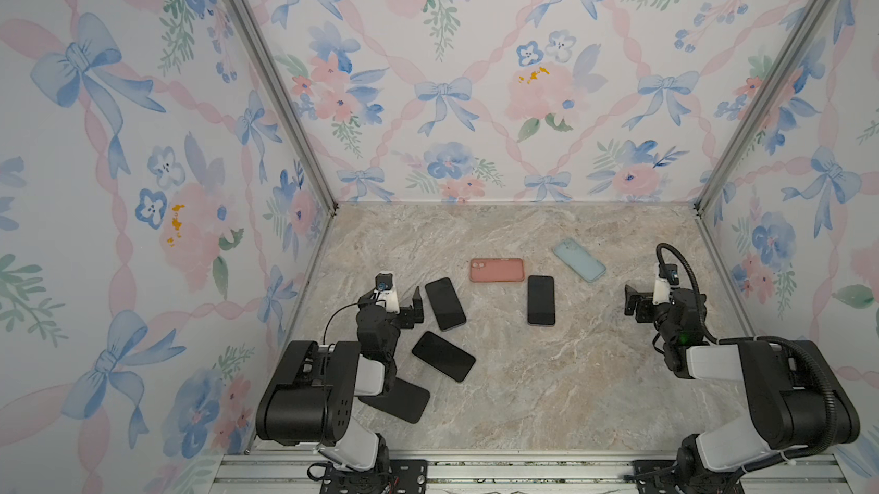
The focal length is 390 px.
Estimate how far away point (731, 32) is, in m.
0.868
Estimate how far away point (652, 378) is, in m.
0.893
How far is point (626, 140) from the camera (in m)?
1.097
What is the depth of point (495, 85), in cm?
96.9
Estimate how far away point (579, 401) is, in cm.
85.8
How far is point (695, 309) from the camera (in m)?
0.698
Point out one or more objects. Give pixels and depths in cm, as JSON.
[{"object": "mint green phone case", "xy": [590, 268], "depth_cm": 109.0}, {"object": "aluminium front rail frame", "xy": [558, 487], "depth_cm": 76.1}]
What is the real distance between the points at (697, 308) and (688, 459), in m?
0.262
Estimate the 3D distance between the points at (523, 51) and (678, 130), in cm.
48.3
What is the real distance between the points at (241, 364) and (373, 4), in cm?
81.7
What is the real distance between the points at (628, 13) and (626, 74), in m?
0.135
